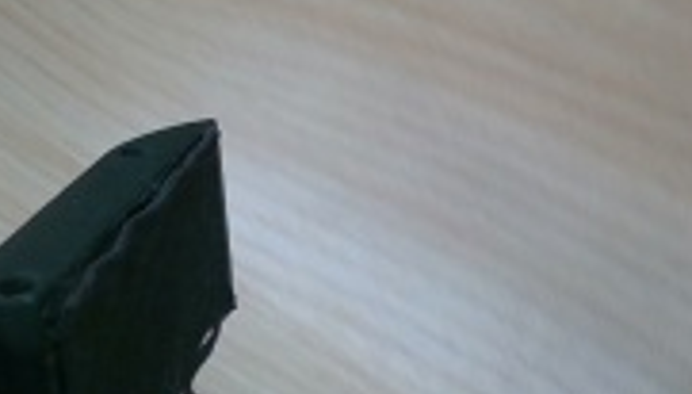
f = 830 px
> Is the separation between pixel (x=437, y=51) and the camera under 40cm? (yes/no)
yes
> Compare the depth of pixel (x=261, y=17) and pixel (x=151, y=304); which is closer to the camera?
pixel (x=151, y=304)
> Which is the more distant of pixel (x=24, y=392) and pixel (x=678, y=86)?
pixel (x=678, y=86)
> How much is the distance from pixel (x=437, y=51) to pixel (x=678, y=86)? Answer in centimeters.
~5.5cm
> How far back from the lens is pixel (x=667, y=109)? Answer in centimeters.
~17.3cm
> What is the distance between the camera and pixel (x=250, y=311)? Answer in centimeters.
~17.2cm
